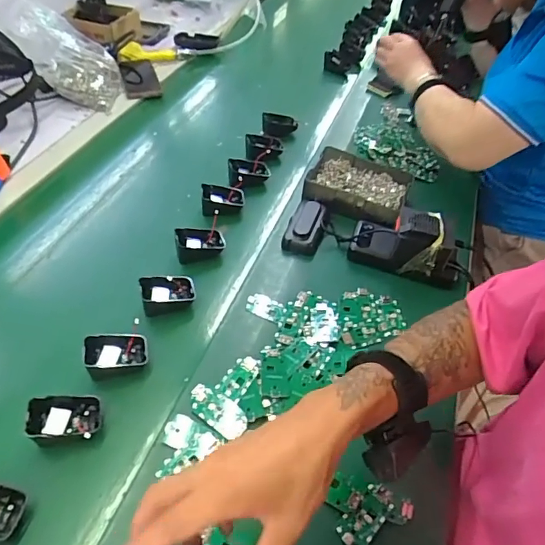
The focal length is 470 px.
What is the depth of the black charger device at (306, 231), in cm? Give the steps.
Edges: (317, 201), (295, 254)
Actual size ≈ 8.7 cm
Apparent size = √((317 − 295)² + (254 − 201)²) = 57 px
Distance from the camera = focal length × actual size ÷ apparent size = 470 × 8.7 ÷ 57 = 71.7 cm
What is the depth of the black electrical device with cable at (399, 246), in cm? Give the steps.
Edges: (351, 241), (460, 271)
Actual size ≈ 16.1 cm
Apparent size = √((460 − 351)² + (271 − 241)²) = 113 px
Distance from the camera = focal length × actual size ÷ apparent size = 470 × 16.1 ÷ 113 = 67.0 cm
